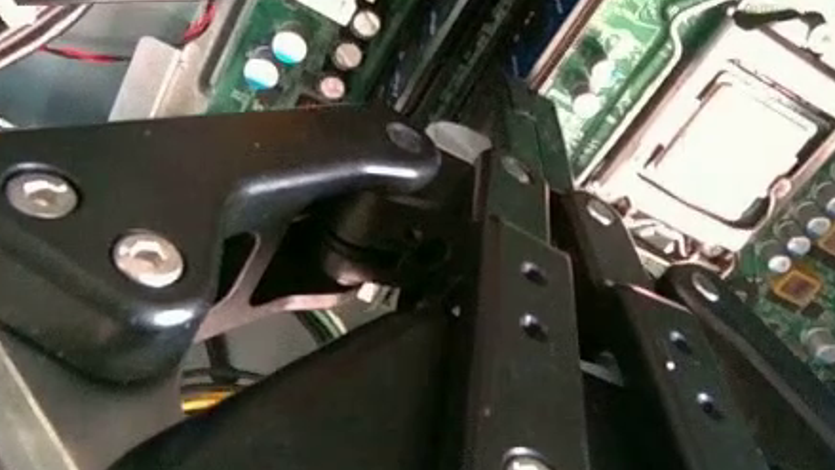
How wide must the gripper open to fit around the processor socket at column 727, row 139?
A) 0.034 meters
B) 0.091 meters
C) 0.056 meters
C)
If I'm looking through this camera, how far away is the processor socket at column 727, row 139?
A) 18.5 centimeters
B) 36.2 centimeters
A)
